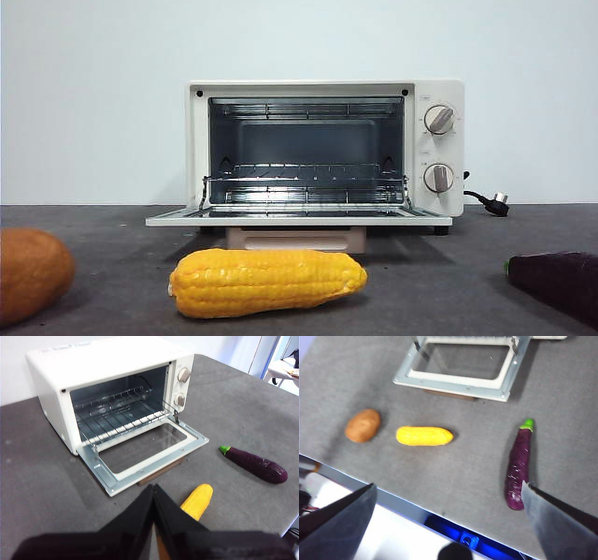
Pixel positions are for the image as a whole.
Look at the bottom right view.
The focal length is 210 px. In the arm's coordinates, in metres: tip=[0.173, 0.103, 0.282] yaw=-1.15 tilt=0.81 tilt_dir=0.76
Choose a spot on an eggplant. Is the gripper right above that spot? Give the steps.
Eggplant: pixel (518, 465)
Going straight down, the gripper lands at: (502, 517)
Gap right in the image ≈ 0.039 m
Gap up in the image ≈ 0.081 m
Image right, in the arm's axes = (cos(yaw), sin(yaw)) = (cos(-1.15), sin(-1.15)) = (0.408, -0.913)
Image up, in the arm's axes = (-sin(yaw), cos(yaw)) = (0.913, 0.408)
Move = gap right × image right + gap up × image up = 0.039 × (0.408, -0.913) + 0.081 × (0.913, 0.408) = (0.090, -0.003) m
Goal = tip + move = (0.173, 0.103) + (0.090, -0.003) = (0.263, 0.100) m
Distance to move = √(0.090² + (-0.003)²) = 0.090 m
Lined up (within 0.02 m)? 0.090 ≥ 0.02, so no
